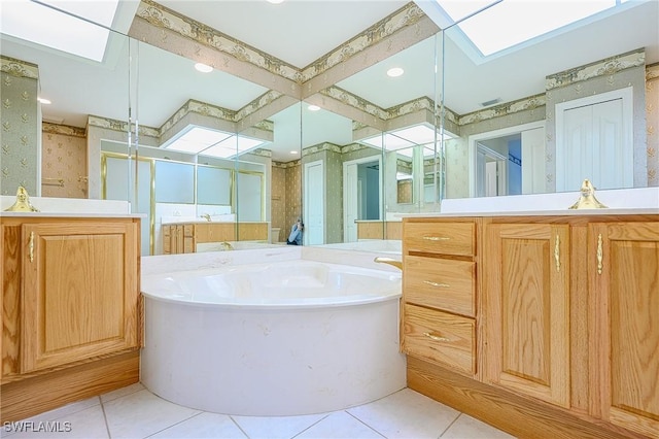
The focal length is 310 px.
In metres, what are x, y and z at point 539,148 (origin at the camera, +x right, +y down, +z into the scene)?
(1.14, -0.38, 1.67)

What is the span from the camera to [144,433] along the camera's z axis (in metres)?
1.24

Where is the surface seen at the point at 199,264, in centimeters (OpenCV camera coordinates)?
(-97, 33, 228)

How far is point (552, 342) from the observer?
43.2 inches

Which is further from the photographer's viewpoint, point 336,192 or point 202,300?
point 336,192

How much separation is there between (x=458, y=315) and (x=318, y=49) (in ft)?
8.02

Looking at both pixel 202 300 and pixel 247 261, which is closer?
pixel 202 300

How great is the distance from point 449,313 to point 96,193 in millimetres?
2154

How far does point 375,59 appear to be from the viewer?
2461 millimetres

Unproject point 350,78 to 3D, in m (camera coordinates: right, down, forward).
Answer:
(0.18, -1.21, 2.64)

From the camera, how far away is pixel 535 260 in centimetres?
115

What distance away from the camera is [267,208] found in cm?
298

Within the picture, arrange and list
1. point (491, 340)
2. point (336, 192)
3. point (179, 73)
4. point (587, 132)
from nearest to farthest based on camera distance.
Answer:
point (491, 340) → point (587, 132) → point (179, 73) → point (336, 192)

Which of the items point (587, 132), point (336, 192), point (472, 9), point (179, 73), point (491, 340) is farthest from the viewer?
point (336, 192)

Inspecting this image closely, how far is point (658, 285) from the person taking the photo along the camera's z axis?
0.92 meters

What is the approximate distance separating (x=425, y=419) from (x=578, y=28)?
2.03 metres

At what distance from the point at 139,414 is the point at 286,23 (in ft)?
8.56

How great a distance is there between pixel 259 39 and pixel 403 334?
247 cm

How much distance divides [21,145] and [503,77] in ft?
8.99

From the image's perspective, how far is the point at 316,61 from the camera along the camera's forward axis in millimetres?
2889

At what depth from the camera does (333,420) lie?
1.33 m

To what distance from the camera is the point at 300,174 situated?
120 inches

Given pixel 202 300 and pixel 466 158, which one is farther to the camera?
pixel 466 158
